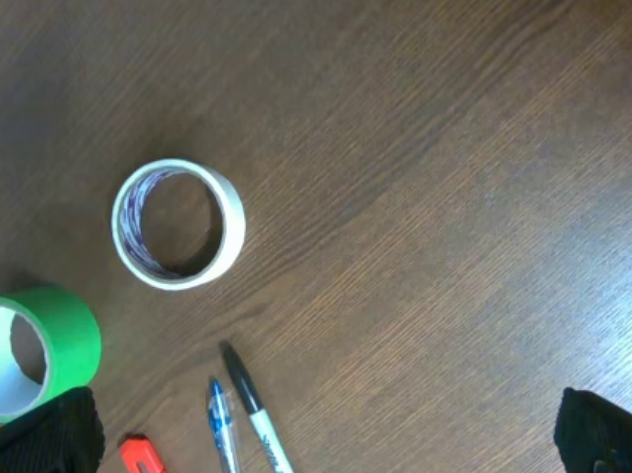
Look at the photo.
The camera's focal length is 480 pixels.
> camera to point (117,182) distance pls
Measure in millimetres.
Roughly 367 millimeters.
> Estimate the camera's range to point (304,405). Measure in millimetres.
Roughly 346 millimeters.
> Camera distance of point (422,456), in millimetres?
Roughly 331 millimeters.
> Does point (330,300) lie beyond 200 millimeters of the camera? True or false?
True.
